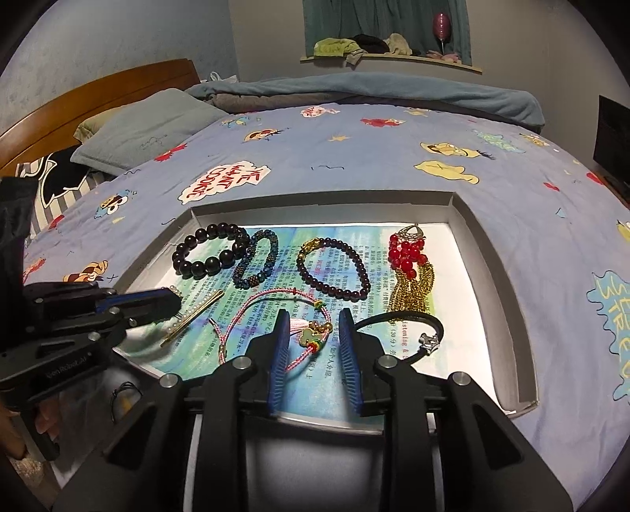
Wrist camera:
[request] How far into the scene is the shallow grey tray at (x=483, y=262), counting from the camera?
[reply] 13.8 centimeters
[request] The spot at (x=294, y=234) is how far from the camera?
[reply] 23.4 centimeters
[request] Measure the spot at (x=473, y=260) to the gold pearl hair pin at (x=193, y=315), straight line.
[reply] 21.9 centimeters
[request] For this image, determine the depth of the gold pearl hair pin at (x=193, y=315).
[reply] 17.2 centimeters
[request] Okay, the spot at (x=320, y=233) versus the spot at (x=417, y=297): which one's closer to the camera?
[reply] the spot at (x=417, y=297)
